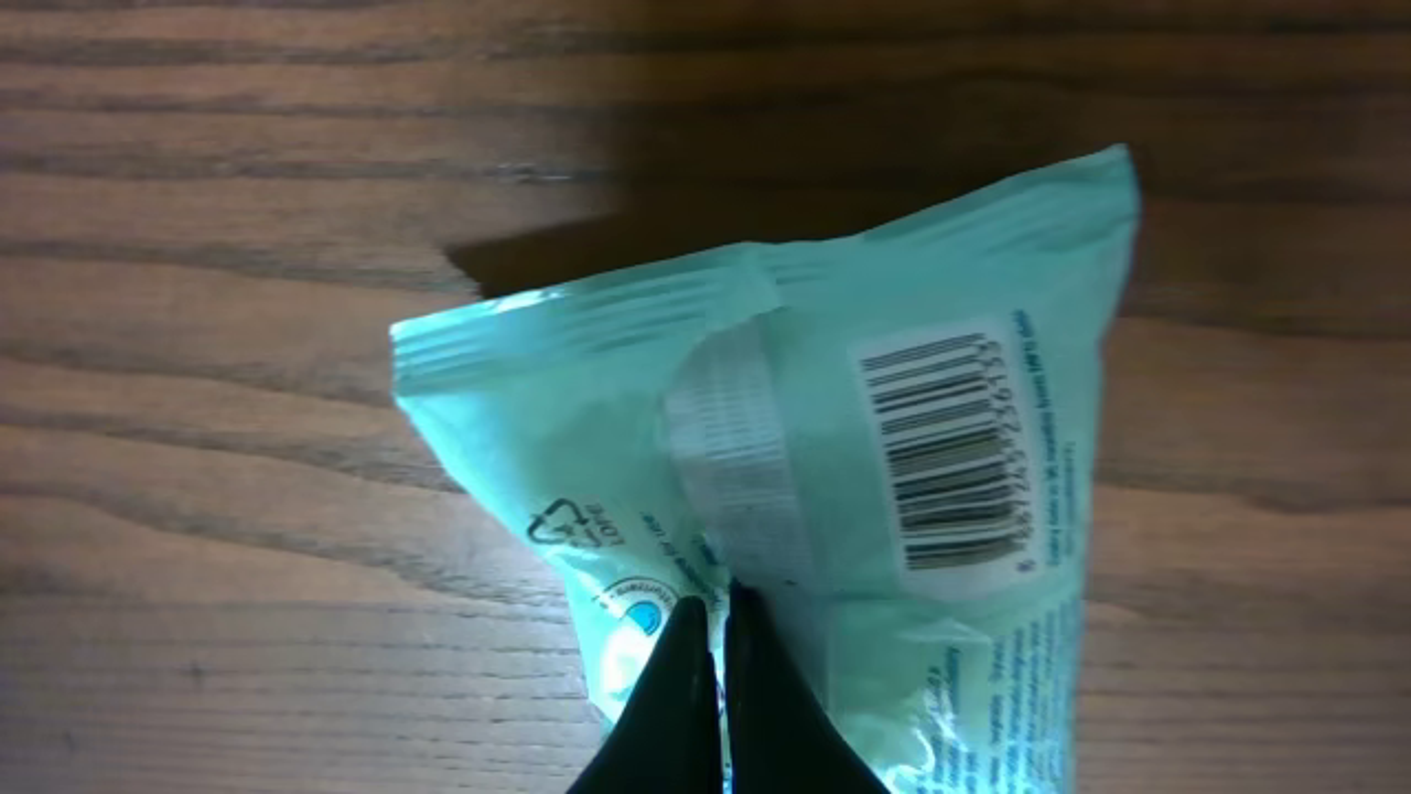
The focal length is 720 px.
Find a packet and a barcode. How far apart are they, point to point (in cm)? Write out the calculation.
Packet: at (790, 417), depth ~ 8.9 cm
Barcode: at (938, 384), depth ~ 8.6 cm
Gap in the image plane ~ 1.8 cm
Depth gap = 8.9 - 8.6 = 0.3 cm
Total distance = sqrt(gap in the image plane**2 + depth gap**2) = sqrt(1.8**2 + 0.3**2) = 1.8 cm
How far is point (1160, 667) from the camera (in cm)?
11.3
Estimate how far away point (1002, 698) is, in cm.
9.8
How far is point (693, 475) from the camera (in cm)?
9.2
